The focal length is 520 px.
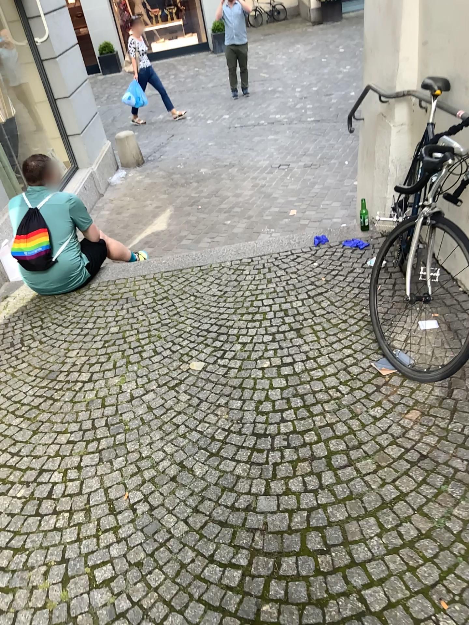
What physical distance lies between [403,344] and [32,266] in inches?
90.3

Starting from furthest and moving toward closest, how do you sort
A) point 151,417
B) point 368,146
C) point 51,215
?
1. point 368,146
2. point 51,215
3. point 151,417

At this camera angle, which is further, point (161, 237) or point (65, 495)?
point (161, 237)

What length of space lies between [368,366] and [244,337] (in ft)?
2.24

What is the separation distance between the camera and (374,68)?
11.1 ft

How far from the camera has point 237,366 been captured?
2.49m

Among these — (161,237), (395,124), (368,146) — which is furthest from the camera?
(161,237)

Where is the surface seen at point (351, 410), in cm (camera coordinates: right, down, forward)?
(48, 42, 210)

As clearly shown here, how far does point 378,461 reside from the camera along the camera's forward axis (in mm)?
1854

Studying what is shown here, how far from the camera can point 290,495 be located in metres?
1.80

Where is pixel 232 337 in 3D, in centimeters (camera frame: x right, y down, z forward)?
(-1, 16, 272)

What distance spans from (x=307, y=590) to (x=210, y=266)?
91.5 inches

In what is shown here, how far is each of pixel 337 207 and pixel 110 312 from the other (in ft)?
6.64

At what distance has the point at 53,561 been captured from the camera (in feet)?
5.66

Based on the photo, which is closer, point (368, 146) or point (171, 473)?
point (171, 473)

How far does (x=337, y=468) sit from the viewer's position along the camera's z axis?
1863mm

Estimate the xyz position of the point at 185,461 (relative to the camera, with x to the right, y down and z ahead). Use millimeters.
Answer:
(-184, 602, 2018)

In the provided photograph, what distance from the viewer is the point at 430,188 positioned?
1.88 m

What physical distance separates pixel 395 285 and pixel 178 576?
1.85 meters

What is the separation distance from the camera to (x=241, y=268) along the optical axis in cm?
340

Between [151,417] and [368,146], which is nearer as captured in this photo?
[151,417]

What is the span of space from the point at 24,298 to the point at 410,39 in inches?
113

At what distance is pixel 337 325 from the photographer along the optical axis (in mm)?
2631
